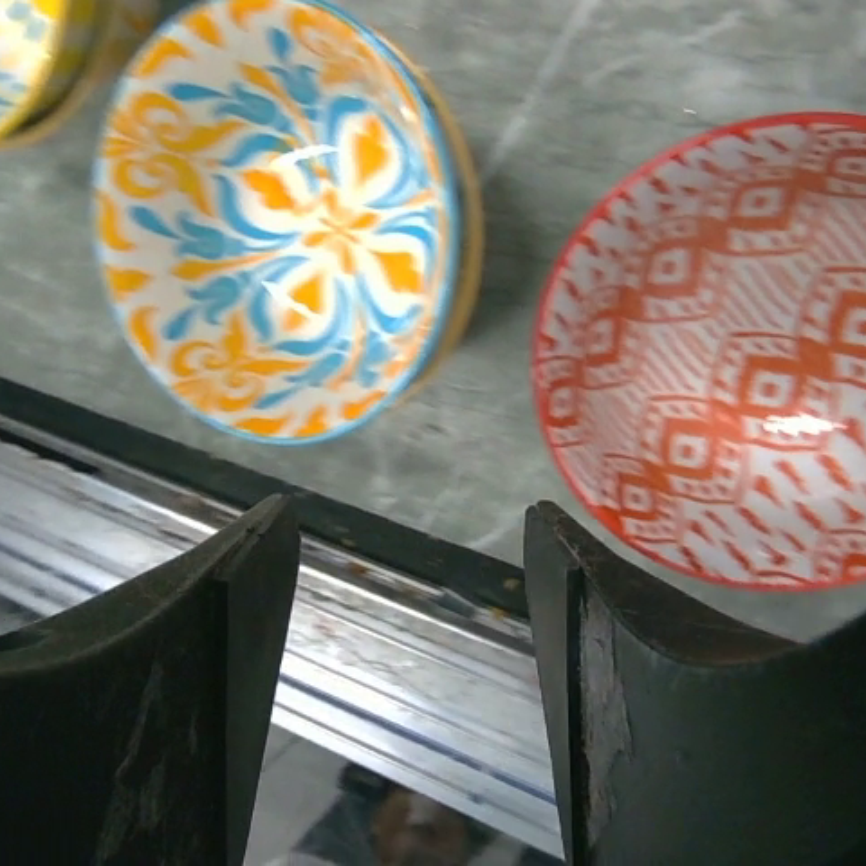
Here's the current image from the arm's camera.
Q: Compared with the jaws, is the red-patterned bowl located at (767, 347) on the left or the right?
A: right
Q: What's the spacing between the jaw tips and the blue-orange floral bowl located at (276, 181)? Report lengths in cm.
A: 14.4 centimeters away.
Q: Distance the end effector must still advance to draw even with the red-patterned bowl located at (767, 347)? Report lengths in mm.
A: Looks like 73 millimeters.
